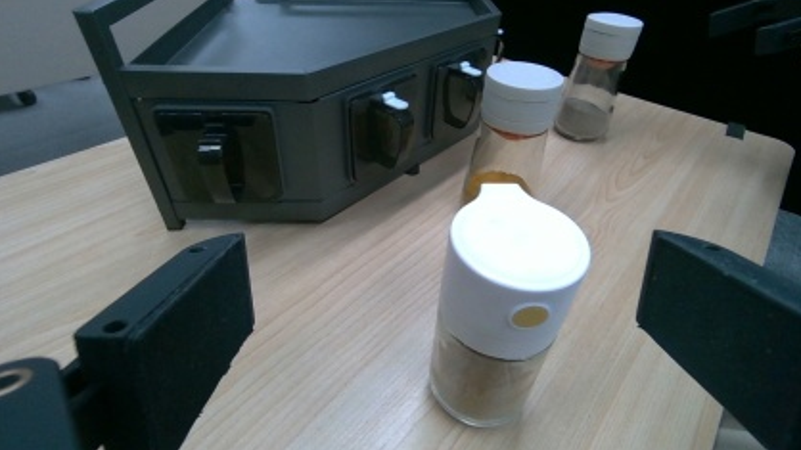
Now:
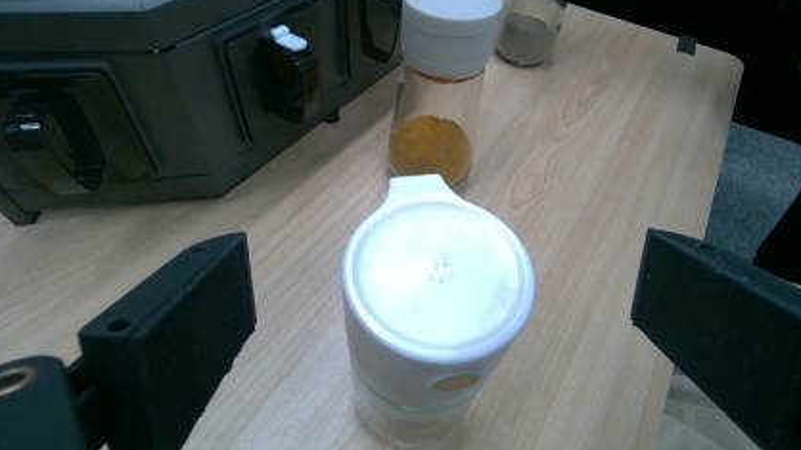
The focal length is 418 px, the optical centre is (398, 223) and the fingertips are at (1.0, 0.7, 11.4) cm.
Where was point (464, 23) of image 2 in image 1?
[533, 92]
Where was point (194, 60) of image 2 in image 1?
[327, 111]
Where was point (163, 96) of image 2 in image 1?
[299, 134]
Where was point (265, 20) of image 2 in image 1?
[378, 87]
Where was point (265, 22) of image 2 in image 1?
[378, 88]
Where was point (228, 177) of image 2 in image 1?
[331, 206]
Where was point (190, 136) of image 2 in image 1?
[309, 167]
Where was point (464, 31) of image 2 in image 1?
[533, 98]
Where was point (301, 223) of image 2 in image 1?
[386, 247]
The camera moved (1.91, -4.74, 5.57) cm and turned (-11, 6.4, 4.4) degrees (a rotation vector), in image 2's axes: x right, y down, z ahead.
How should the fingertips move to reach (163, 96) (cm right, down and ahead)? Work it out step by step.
Match in image 1: (299, 134)
Lens distortion: small
Corrected for the turn = (299, 134) rotated by (11, -6.4, -4.4) degrees = (230, 51)
Disparity in x = 230 - 163 = 67 px
Pixels from centre = 230 - 398 = -168 px
Depth = (focal length * move right - pixels from centre * move ahead) / disparity = (418 * 1.91 - (-168) * 5.57) / 67 = (798.38 - (-935.76)) / 67 = 1734.14 / 67 = 25.9 cm
Right of the camera = (x - centre x) * depth / focal length = (163 - 398) * 25.9 / 418 = -14.6 cm
Down from the camera = (y - centre y) * depth / focal length = (96 - 223) * 25.9 / 418 = -7.9 cm
From the fingertips = (right, down, depth) - fingertips = (-14.6, -7.9, 25.9) - (1.0, 0.7, 11.4) = (-15.6, -8.6, 14.5) cm
Between the fingers? no
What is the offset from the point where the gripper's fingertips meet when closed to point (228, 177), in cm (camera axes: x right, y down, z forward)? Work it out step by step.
Match in image 1: (331, 206)
Lens distortion: small
Corrected for the turn = (331, 206) rotated by (11, -6.4, -4.4) degrees = (275, 130)
Disparity in x = 275 - 228 = 47 px
Pixels from centre = 275 - 398 = -123 px
Depth = (focal length * move right - pixels from centre * move ahead) / disparity = (418 * 1.91 - (-123) * 5.57) / 47 = (798.38 - (-685.11)) / 47 = 1483.49 / 47 = 31.6 cm
Right of the camera = (x - centre x) * depth / focal length = (228 - 398) * 31.6 / 418 = -12.9 cm
Down from the camera = (y - centre y) * depth / focal length = (177 - 223) * 31.6 / 418 = -3.5 cm
From the fingertips = (right, down, depth) - fingertips = (-12.9, -3.5, 31.6) - (1.0, 0.7, 11.4) = (-13.9, -4.2, 20.2) cm
Between the fingers? no
